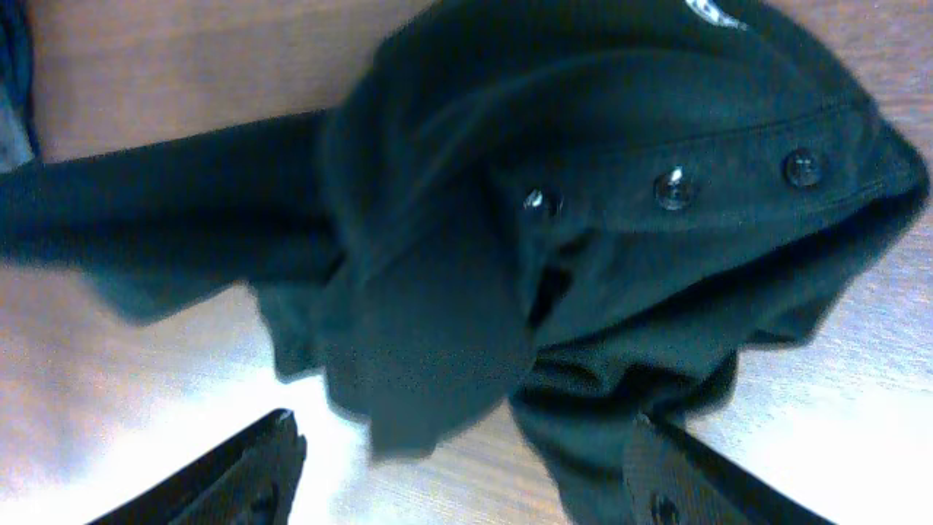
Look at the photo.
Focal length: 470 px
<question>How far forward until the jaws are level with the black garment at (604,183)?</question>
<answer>about 9 cm</answer>
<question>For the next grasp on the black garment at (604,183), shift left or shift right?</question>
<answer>right</answer>
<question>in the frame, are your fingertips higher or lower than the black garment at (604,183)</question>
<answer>lower</answer>
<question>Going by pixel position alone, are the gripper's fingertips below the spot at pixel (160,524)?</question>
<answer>no</answer>
